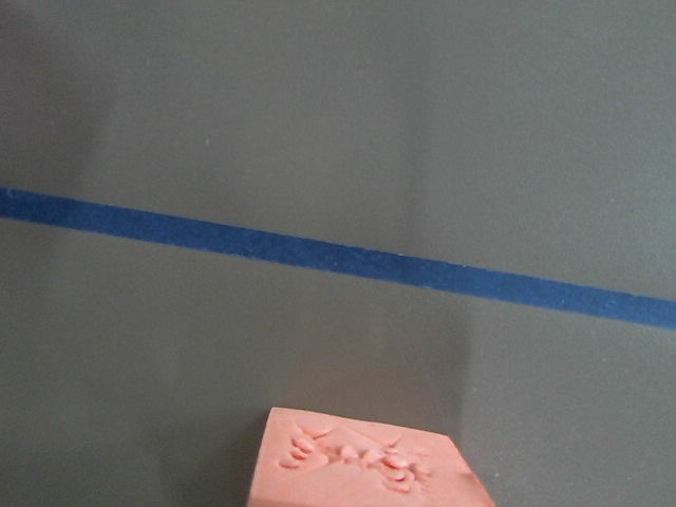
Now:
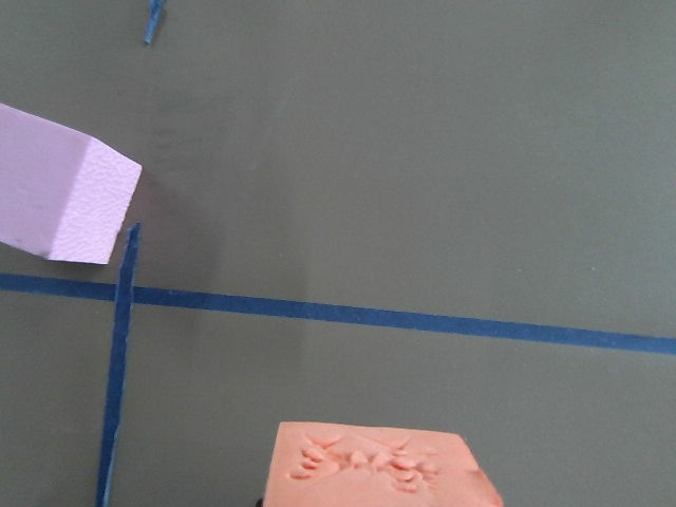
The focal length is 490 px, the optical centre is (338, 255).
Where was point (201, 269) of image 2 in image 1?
[63, 157]
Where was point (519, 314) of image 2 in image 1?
[605, 273]
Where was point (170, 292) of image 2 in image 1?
[7, 192]
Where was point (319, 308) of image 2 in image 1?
[268, 241]
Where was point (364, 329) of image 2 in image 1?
[344, 280]
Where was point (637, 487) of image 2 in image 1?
out of view
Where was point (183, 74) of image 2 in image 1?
out of view
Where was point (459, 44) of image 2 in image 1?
out of view
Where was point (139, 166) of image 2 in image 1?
out of view
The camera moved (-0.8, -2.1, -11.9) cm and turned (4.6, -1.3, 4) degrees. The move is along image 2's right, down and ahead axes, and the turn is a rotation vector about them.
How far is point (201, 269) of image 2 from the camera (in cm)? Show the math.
Same point in image 1: (63, 157)
Lens distortion: small
Corrected for the turn = (63, 157) rotated by (-4.6, 1.3, -4) degrees = (76, 217)
Disparity in x = 76 - 201 = -125 px
Pixels from centre = 76 - 338 = -262 px
Depth = (focal length * move right - pixels from centre * move ahead) / disparity = (490 * (-0.8) - (-262) * (-11.9)) / (-125) = (-392 - 3117.8) / (-125) = -3509.8 / (-125) = 28.1 cm
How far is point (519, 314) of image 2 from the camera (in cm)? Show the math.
Same point in image 1: (605, 273)
Lens distortion: small
Corrected for the turn = (605, 273) rotated by (-4.6, 1.3, -4) degrees = (623, 294)
Disparity in x = 623 - 519 = 104 px
Pixels from centre = 623 - 338 = 285 px
Depth = (focal length * move right - pixels from centre * move ahead) / disparity = (490 * (-0.8) - 285 * (-11.9)) / 104 = (-392 - (-3391.5)) / 104 = 2999.5 / 104 = 28.8 cm
